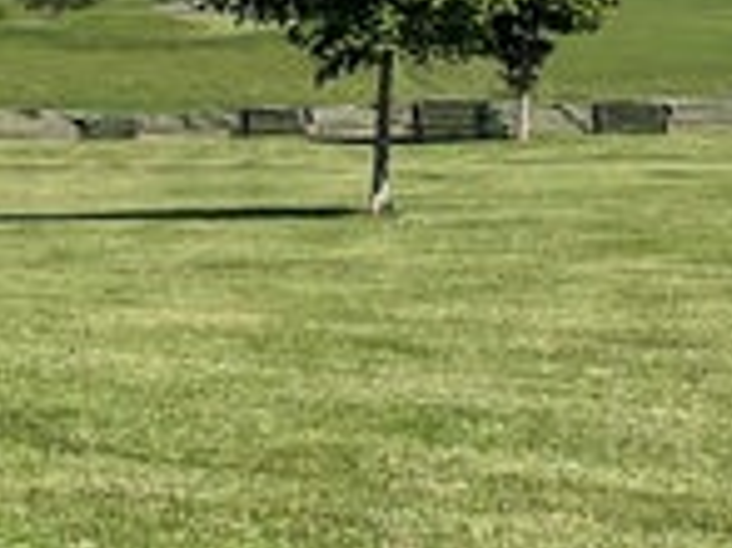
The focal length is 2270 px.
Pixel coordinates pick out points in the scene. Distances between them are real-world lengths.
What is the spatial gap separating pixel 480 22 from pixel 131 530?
52.9ft

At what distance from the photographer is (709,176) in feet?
118

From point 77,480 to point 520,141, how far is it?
4304 cm

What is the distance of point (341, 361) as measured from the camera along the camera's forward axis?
13515 mm

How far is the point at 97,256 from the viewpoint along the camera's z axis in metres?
21.9

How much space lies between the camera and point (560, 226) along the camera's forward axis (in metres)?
25.4

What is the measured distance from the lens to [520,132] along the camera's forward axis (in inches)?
2154

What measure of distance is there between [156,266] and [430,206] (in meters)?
9.94

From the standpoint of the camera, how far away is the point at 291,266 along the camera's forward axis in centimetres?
2025

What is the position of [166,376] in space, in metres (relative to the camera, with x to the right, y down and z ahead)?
(-1.12, 0.57, 12.75)

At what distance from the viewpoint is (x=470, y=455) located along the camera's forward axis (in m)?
10.4

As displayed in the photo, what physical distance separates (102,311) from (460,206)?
13989mm

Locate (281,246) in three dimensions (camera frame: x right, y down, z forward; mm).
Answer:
(-855, -280, 22709)

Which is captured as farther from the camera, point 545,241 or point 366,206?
point 366,206

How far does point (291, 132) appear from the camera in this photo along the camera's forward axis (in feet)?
196

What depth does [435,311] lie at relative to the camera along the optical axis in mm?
16317

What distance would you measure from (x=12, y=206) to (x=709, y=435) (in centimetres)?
2493

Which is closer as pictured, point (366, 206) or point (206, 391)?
point (206, 391)

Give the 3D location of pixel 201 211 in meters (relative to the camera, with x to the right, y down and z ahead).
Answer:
(-2.20, -0.84, 30.20)

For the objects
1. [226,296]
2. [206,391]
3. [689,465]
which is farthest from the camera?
[226,296]

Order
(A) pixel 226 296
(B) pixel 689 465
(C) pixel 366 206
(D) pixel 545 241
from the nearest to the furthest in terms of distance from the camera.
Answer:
(B) pixel 689 465
(A) pixel 226 296
(D) pixel 545 241
(C) pixel 366 206

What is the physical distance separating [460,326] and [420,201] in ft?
52.9
